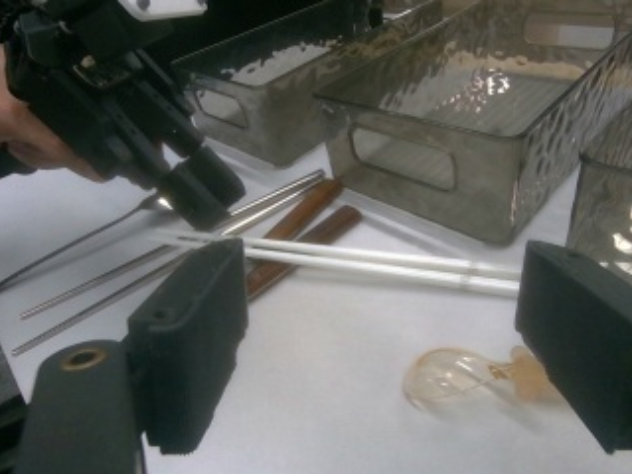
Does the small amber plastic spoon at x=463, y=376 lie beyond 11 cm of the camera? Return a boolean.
true
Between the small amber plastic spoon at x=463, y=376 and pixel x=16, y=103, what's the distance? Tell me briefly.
About 26.8 cm, straight-line.
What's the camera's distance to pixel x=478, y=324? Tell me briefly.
The depth is 22.0 cm.
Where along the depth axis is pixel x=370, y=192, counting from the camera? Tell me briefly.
31.6 cm or so.
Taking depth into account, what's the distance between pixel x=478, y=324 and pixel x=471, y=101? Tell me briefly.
Best guess: 26.6 cm.
